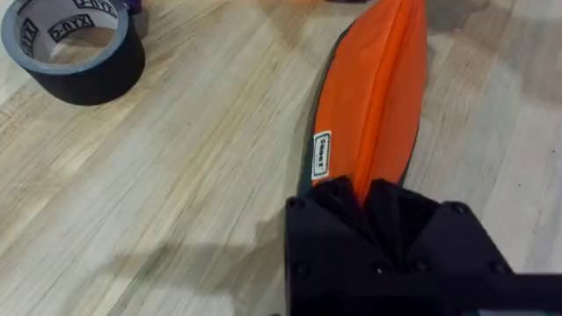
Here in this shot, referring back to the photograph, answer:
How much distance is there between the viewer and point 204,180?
0.892ft

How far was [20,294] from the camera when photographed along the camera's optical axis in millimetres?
229

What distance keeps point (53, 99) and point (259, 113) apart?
0.18 meters

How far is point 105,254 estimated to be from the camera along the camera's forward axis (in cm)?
24.4

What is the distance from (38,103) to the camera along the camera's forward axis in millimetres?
278

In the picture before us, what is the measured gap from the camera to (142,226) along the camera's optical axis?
254mm

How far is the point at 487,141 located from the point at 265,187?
0.23 metres

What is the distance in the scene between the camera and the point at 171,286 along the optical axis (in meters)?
0.24

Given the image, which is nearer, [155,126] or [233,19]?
[155,126]

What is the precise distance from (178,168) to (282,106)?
0.11 m

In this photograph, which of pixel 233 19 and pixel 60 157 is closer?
pixel 60 157

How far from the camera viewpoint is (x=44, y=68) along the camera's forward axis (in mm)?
238

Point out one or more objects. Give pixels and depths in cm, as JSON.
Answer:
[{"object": "desk", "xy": [176, 193], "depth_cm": 26.6}]

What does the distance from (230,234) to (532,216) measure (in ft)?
0.90

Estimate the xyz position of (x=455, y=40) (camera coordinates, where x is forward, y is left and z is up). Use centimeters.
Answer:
(35.5, -19.2, 12.9)

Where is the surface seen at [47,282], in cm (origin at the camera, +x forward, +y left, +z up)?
(23.4, 17.2, -9.2)

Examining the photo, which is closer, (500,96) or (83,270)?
(83,270)

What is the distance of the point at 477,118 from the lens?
32.4 cm
